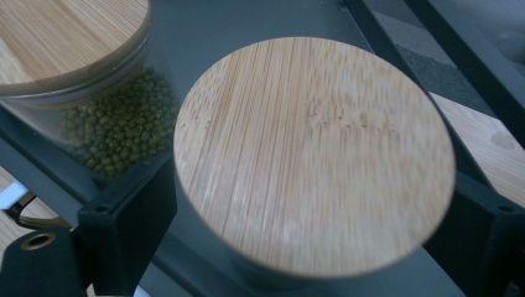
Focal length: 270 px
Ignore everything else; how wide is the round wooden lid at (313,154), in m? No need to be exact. approx. 0.07 m
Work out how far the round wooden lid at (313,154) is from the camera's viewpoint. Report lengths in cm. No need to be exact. approx. 6 cm
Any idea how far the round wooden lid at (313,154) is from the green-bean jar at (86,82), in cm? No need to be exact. approx. 8 cm
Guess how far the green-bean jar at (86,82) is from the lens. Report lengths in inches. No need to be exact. approx. 3 in
